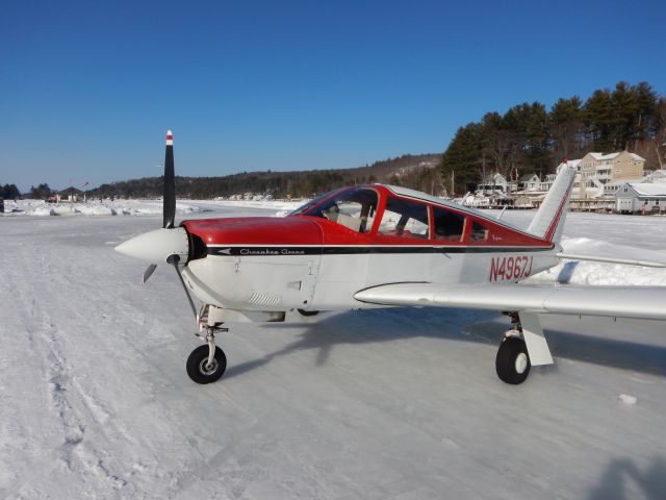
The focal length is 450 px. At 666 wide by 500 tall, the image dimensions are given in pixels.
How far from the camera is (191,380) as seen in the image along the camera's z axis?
439cm

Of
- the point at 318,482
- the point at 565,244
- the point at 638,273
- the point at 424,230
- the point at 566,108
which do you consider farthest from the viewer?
the point at 566,108

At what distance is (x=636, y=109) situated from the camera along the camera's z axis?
244 feet

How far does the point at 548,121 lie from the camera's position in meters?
78.4

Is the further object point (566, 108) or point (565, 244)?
point (566, 108)

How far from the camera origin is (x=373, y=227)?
469cm

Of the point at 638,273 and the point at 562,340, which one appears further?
the point at 638,273

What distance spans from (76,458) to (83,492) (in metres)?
0.40

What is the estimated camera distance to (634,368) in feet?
16.2

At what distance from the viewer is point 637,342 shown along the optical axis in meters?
5.82

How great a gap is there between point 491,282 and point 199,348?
12.1 ft

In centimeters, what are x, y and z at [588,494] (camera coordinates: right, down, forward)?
(159, 152, 280)

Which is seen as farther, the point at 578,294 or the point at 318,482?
the point at 578,294

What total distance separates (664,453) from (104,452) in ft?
13.1

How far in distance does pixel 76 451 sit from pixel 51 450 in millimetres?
174

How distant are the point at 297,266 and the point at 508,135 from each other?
259 ft

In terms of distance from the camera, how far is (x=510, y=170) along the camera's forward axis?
7706 cm

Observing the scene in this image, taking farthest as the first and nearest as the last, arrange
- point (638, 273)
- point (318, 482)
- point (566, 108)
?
point (566, 108)
point (638, 273)
point (318, 482)

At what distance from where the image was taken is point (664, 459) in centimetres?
317

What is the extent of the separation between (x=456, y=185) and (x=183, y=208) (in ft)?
148

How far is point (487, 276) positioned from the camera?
5.77 metres

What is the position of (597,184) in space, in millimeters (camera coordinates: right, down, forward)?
(37594, -9232, 63750)

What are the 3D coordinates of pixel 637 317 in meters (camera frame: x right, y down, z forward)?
(2.34, 0.52, 3.46)
